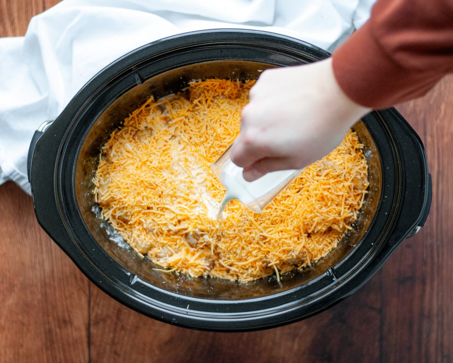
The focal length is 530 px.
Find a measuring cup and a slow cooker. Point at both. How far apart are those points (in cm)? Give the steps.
Measuring cup: pixel (249, 188), depth ~ 51.6 cm
Slow cooker: pixel (216, 296), depth ~ 53.7 cm
Gap in the image plane ~ 11.3 cm
Depth gap = 53.7 - 51.6 = 2.1 cm
Total distance = sqrt(gap in the image plane**2 + depth gap**2) = sqrt(11.3**2 + 2.1**2) = 11.5 cm
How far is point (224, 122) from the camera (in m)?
0.566
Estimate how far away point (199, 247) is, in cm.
55.5
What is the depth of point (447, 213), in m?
0.604
